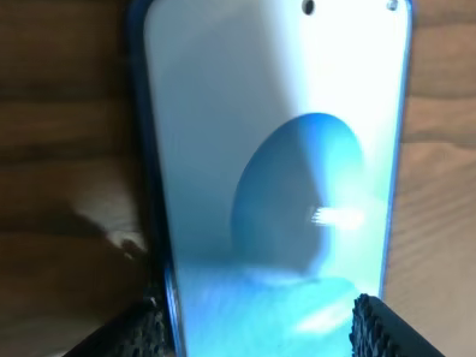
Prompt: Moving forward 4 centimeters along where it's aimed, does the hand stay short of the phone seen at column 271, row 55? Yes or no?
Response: no

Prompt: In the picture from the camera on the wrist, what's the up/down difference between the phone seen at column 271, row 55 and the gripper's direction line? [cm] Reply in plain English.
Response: Relative to where the jaws point in the wrist view, the phone seen at column 271, row 55 is 5.8 centimeters up.

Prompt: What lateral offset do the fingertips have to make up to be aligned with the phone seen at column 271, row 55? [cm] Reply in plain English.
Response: The lateral offset of the phone seen at column 271, row 55 from the gripper fingertips is 0.3 centimeters to the right.

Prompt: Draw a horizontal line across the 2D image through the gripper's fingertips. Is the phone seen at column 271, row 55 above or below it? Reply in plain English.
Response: The phone seen at column 271, row 55 appears above the gripper's fingertips in the 2D image.

